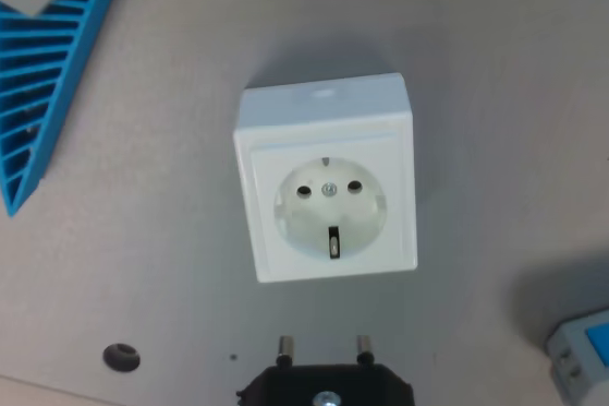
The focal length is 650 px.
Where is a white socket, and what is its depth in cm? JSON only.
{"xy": [325, 148], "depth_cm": 22.2}
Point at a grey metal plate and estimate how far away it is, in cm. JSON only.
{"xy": [533, 81], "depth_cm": 25.8}
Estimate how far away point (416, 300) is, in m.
0.307
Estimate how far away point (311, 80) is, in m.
0.260
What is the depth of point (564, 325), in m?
0.305
